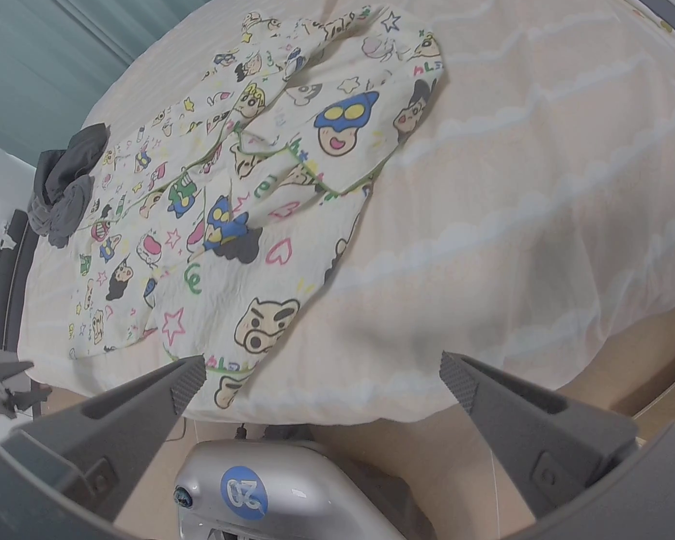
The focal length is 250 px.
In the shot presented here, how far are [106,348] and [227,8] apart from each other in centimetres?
93.1

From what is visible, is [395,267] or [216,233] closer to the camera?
[395,267]

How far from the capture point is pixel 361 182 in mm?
177

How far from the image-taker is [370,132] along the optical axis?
0.17 m

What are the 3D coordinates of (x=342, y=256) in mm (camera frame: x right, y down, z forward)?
(4, -9, 175)

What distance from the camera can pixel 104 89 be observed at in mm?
997

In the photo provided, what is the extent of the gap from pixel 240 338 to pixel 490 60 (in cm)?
31.4

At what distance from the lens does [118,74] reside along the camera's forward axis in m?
0.95

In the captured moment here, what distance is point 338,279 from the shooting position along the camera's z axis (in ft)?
0.56

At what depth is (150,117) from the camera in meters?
0.38

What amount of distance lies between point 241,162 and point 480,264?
8.41 inches

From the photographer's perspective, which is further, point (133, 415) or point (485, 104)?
point (485, 104)

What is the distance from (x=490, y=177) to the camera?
0.15m

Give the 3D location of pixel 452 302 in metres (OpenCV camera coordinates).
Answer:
(0.069, 0.021, 0.147)

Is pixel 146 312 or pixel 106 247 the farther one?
pixel 106 247

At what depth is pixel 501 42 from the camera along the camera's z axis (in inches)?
6.10

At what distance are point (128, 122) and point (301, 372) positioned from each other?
2.364 ft

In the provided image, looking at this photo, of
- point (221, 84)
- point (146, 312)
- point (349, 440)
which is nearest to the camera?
point (146, 312)

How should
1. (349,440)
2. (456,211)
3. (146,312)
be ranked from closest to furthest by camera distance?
(456,211) < (146,312) < (349,440)

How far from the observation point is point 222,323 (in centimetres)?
18.1

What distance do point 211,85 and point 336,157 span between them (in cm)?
27.5

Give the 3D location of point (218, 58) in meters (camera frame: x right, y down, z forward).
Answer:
(-0.189, -0.336, 0.289)

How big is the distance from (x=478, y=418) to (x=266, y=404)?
0.523 feet
